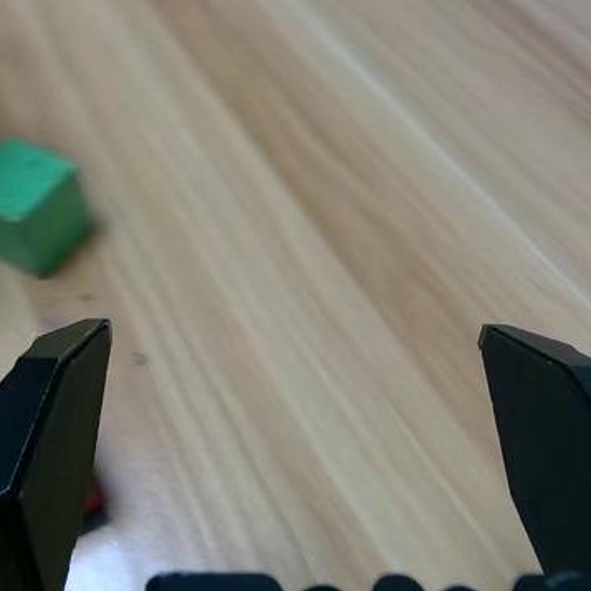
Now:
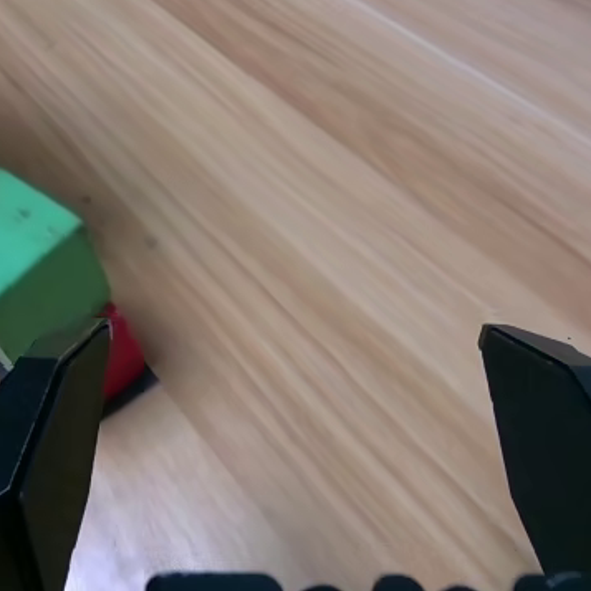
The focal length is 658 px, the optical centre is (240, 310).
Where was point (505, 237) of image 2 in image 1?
hidden
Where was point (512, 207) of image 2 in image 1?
hidden
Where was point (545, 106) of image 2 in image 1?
[582, 285]
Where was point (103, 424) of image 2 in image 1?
hidden
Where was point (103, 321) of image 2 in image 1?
on the gripper
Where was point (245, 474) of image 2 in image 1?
out of view
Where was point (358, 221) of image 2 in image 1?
[355, 379]
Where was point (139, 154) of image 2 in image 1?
[152, 254]
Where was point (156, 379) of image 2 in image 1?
[108, 518]
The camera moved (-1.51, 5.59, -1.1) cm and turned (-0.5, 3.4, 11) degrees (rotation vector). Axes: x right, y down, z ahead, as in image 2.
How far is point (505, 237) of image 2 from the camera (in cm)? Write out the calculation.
In image 1: hidden, so can't triangulate
Depth by eye ≈ 26.8 cm
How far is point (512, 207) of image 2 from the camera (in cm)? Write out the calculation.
In image 1: hidden, so can't triangulate
Depth by eye ≈ 27.7 cm
